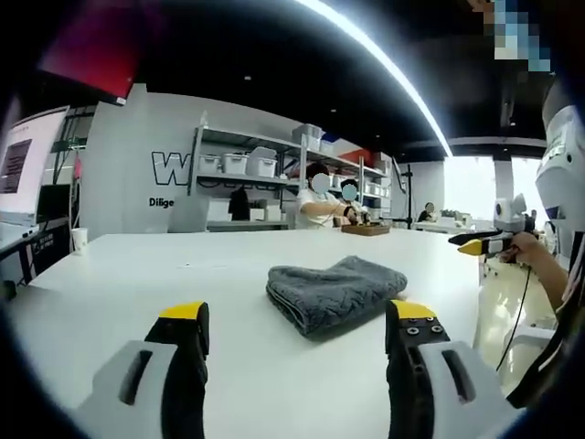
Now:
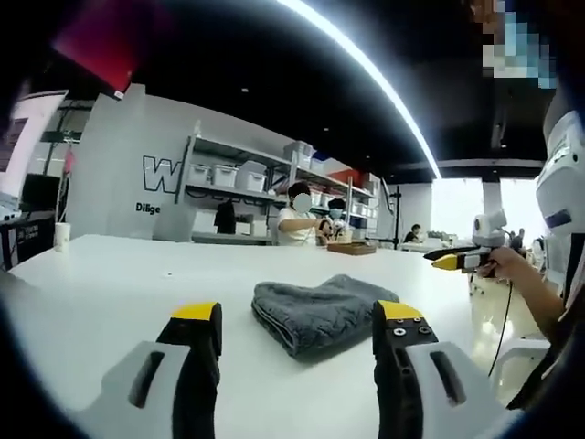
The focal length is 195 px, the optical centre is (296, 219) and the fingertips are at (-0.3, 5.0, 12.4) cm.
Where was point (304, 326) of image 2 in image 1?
[313, 306]
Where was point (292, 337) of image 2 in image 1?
[303, 316]
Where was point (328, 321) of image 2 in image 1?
[336, 301]
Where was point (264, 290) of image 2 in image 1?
[277, 273]
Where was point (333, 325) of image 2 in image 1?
[340, 305]
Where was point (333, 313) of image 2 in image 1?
[340, 293]
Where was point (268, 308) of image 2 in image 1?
[280, 291]
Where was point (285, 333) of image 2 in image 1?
[297, 313]
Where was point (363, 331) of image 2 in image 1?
[371, 311]
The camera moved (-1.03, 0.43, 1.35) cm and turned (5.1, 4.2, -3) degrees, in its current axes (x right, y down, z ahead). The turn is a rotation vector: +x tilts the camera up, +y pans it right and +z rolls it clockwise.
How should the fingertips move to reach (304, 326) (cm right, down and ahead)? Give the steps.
In image 1: (313, 306)
Lens distortion: noticeable, but triangulation still works here
Without the rotation = (313, 306) rotated by (-5.1, -4.2, 3) degrees = (294, 328)
Disparity in x = 294 - 304 = -10 px
Pixels from centre = 294 - 296 = -2 px
Depth = (focal length · move right - pixels from centre · move ahead) / disparity = (195 · (-1.03) - (-2) · 1.35) / (-10) = (-200.85 - (-2.7)) / (-10) = -198.15 / (-10) = 19.8 cm
Right of the camera ≈ 1.0 cm
Down from the camera ≈ 12.2 cm
From the fingertips = (right, down, depth) - fingertips = (1.0, 12.2, 19.8) - (-0.3, 5.0, 12.4) = (1.3, 7.2, 7.4) cm
Would closing now pinch that exact spot? no
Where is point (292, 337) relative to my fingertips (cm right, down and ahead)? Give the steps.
In image 1: (303, 316)
Lens distortion: too large to triangulate
Depth by eye ≈ 19.4 cm
Right of the camera ≈ -0.4 cm
Down from the camera ≈ 13.5 cm
From the fingertips = (right, down, depth) - fingertips = (-0.4, 13.5, 19.4) - (-0.3, 5.0, 12.4) = (-0.1, 8.5, 7.0) cm
Would closing now pinch that exact spot? no
